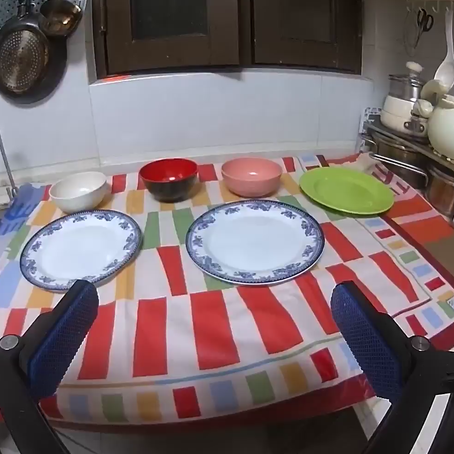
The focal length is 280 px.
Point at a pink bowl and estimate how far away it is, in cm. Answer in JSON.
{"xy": [250, 170], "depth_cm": 63.1}
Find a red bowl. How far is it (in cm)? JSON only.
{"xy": [178, 184], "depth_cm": 52.9}
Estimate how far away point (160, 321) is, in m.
0.312
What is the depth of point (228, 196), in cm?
58.8
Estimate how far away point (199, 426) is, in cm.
21.2
